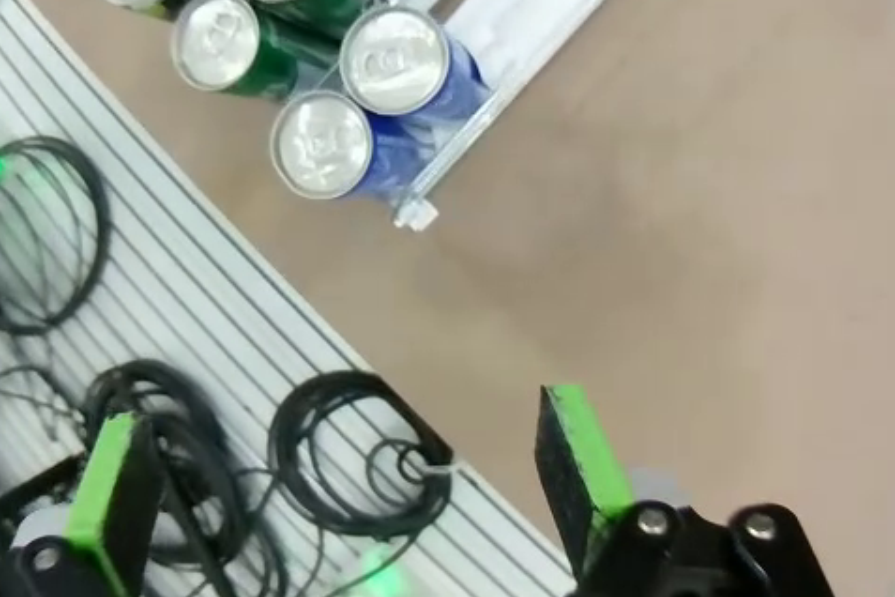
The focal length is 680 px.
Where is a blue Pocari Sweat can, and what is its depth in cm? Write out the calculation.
Pixel: (404, 68)
Edge pixels: (408, 116), (422, 12)
Size in pixels = √((422 − 408)² + (116 − 12)²) = 105 px
Actual size ≈ 4.9 cm
Depth = focal length × actual size ÷ size in pixels = 680 × 4.9 ÷ 105 = 31.7 cm
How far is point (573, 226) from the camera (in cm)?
42.3
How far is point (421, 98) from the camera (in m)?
0.303
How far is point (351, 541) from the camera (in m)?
0.644
